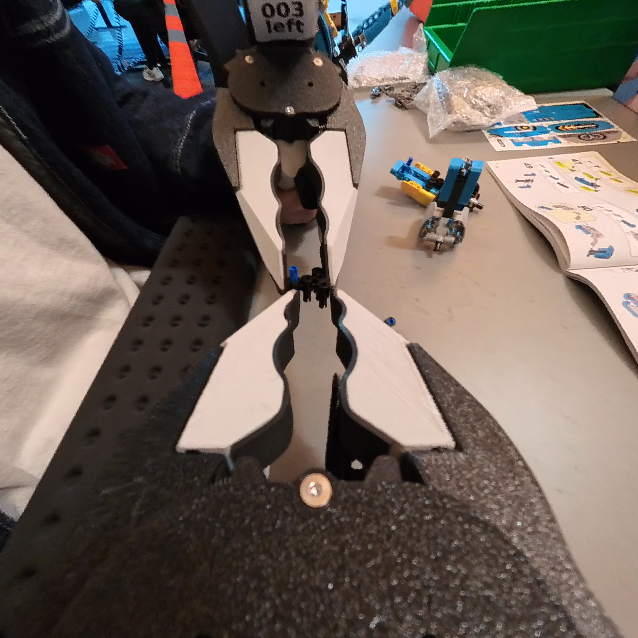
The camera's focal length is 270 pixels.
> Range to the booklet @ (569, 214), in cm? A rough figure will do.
25 cm
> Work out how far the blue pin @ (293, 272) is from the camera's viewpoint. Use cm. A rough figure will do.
15 cm
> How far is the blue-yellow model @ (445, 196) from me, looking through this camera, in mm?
231 mm
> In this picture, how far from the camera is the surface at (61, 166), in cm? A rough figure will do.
21 cm
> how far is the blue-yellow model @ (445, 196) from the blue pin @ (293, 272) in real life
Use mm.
168 mm
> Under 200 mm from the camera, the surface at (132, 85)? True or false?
false
